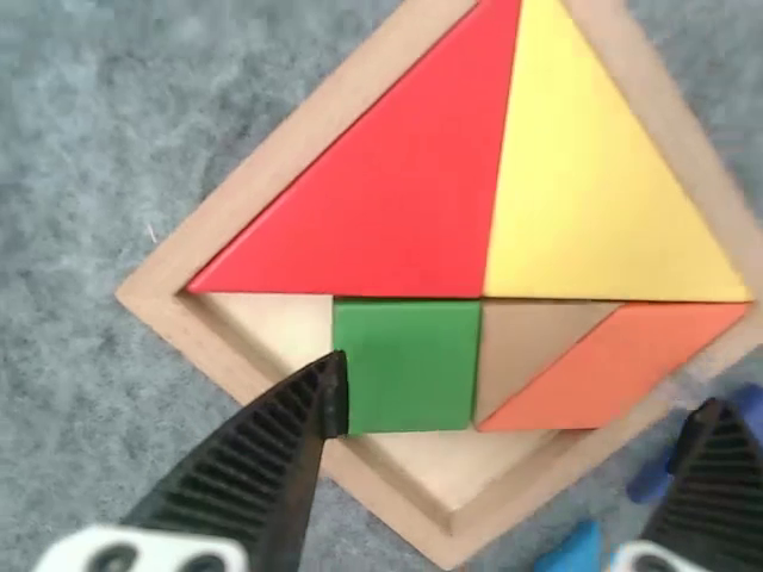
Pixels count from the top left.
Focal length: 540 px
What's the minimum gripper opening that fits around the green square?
3.3 cm
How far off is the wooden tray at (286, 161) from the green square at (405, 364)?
5.7 cm
